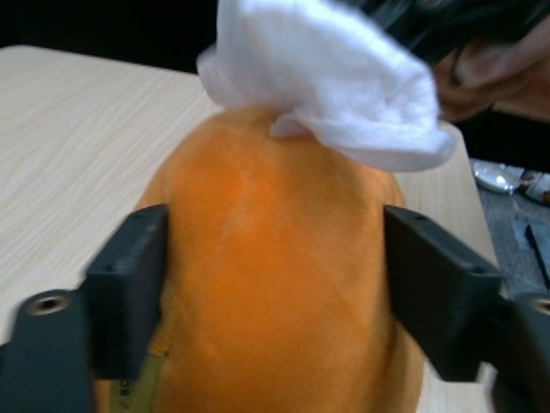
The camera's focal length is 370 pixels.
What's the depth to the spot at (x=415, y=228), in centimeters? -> 9cm
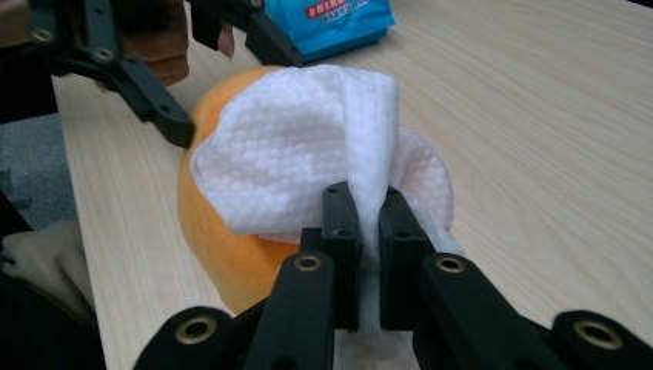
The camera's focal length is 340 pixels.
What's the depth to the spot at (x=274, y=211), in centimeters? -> 9cm
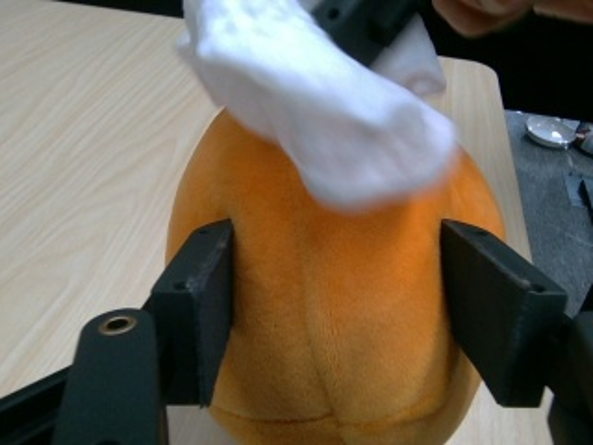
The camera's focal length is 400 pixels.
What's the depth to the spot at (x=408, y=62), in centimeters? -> 10cm
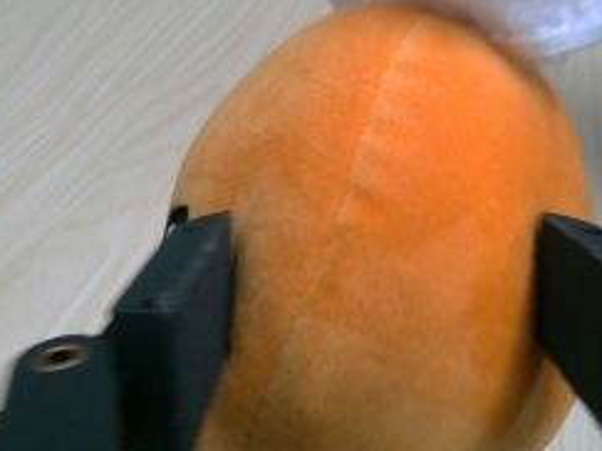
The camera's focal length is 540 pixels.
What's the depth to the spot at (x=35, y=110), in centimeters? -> 28cm
